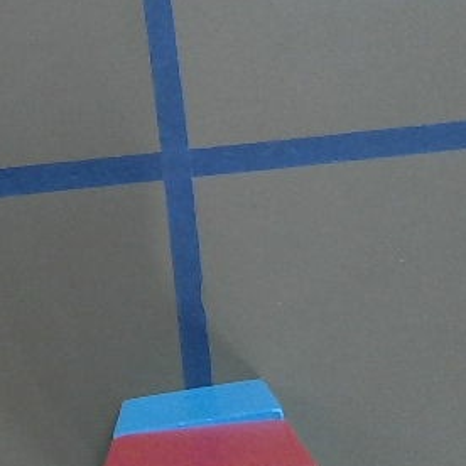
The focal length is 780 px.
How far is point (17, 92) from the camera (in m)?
0.277
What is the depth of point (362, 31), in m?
0.277
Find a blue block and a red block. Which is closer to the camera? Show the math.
Blue block: pixel (245, 400), depth ≈ 24.1 cm
Red block: pixel (237, 458), depth ≈ 19.5 cm
Comparison: 19.5 < 24.1
Answer: red block
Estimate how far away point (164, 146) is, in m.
0.276
